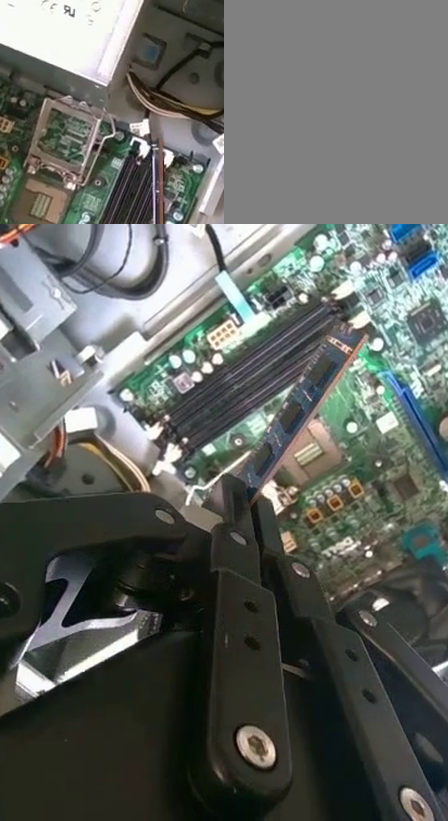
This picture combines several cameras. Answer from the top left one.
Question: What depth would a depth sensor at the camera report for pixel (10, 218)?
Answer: Approx. 355 mm

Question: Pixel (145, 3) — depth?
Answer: Approx. 241 mm

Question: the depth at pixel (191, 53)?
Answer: Approx. 375 mm

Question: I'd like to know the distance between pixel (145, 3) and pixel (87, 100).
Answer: Approx. 104 mm

